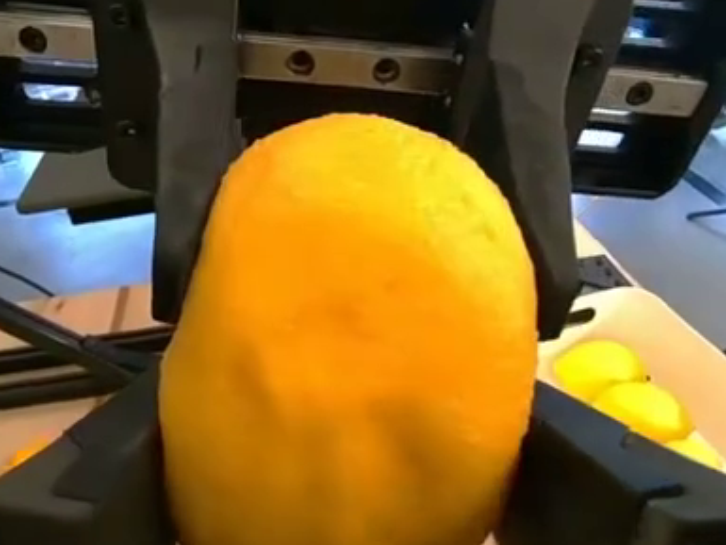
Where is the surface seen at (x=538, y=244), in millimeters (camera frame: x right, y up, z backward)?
(25, 4, -92)

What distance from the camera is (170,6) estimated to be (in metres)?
0.108

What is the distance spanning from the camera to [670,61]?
152 millimetres

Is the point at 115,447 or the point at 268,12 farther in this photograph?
the point at 268,12

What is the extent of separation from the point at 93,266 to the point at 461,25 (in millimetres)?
2330

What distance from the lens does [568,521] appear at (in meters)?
0.076

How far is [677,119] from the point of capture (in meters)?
0.159

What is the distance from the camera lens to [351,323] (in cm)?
7.0

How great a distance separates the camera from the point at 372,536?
0.072m

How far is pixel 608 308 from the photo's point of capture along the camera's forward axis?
562mm

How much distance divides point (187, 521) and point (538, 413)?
4.8 cm

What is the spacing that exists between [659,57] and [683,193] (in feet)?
8.775

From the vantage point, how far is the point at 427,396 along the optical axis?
7.1 centimetres

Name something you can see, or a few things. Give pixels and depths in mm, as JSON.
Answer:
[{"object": "white basket", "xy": [725, 400], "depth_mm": 487}]

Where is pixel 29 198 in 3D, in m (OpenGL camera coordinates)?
(-0.469, 0.104, -0.804)

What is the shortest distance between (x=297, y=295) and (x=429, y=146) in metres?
0.026

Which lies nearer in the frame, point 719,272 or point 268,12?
point 268,12

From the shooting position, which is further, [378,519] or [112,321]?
[112,321]
